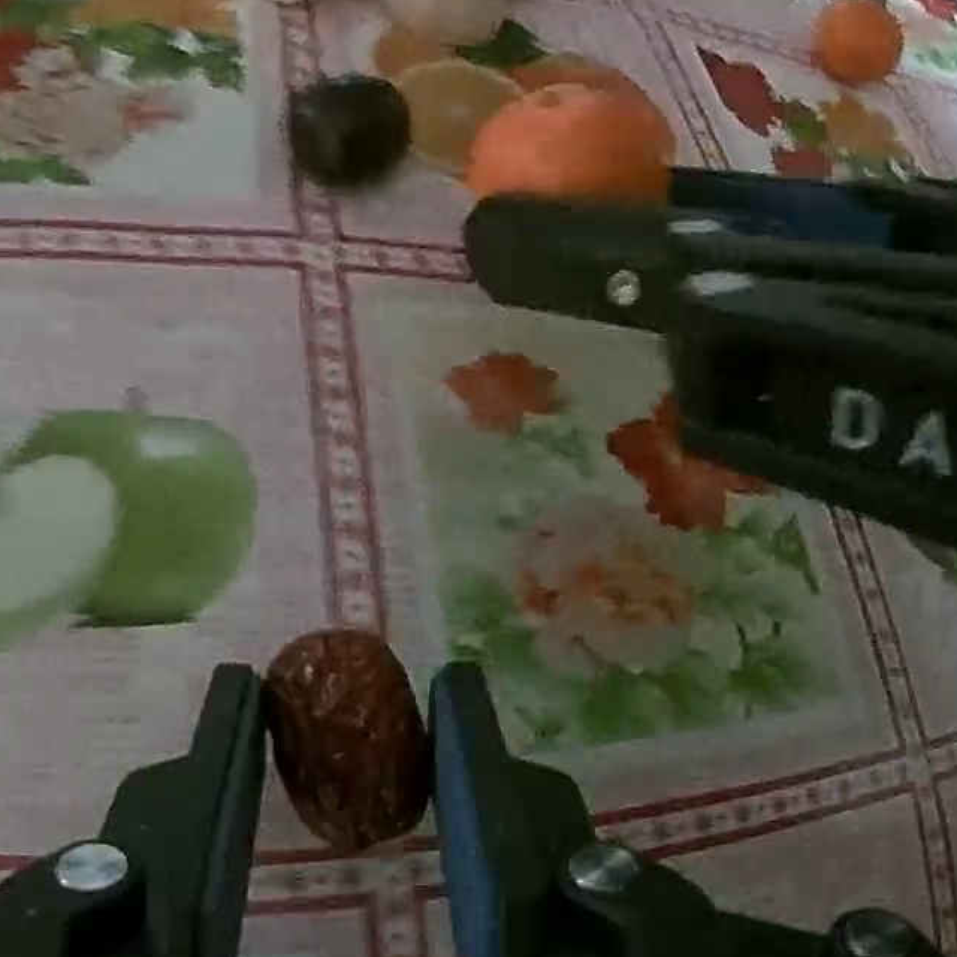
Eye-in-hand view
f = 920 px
To carry the reddish-brown date over to the lone small orange at 859,41, should the arm head toward the right side of the frame?
Options: no | yes
=> yes
In top-left-origin pixel coordinates, is the y of the lone small orange at 859,41 minus the y of the reddish-brown date positive or negative?
Options: positive | negative
=> negative
Plotting raw top-origin pixel (x, y) centers on a standard y-up chart, which point sits nearer the chart's bottom, the dark round fruit at 350,130 or the reddish-brown date?
Options: the dark round fruit | the reddish-brown date
=> the dark round fruit
If a box is put right beside the lone small orange at 859,41 on its right-hand side in the picture, is it horizontally closer to the dark round fruit at 350,130 than the lone small orange at 859,41 is?
Options: yes | no
=> no
